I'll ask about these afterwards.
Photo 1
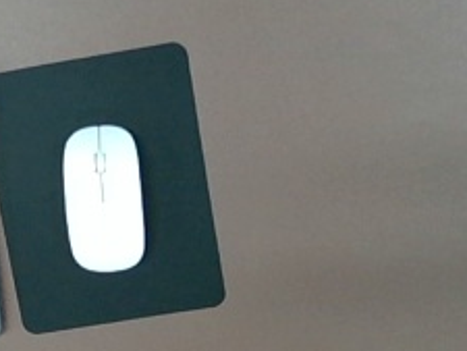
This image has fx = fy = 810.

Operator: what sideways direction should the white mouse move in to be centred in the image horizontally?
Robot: right
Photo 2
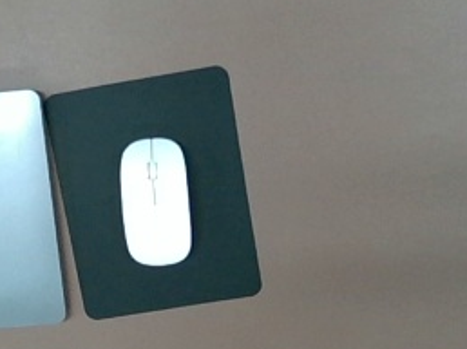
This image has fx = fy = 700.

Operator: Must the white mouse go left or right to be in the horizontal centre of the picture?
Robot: right
